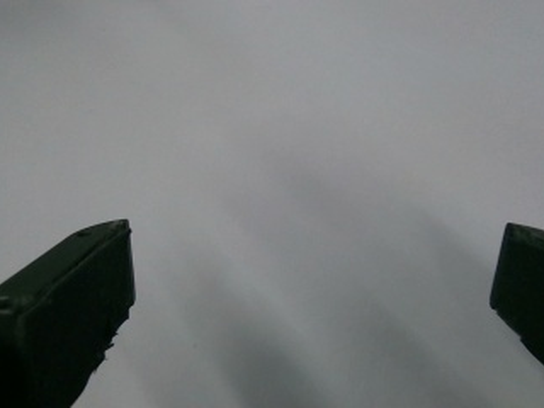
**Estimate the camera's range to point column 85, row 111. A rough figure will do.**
Approximately 19 cm.

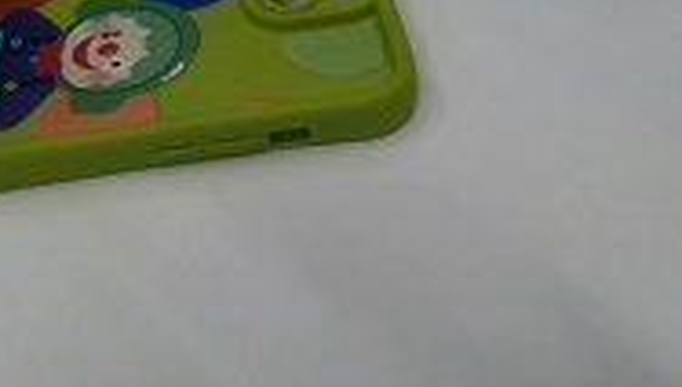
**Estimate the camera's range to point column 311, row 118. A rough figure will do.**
Approximately 19 cm.

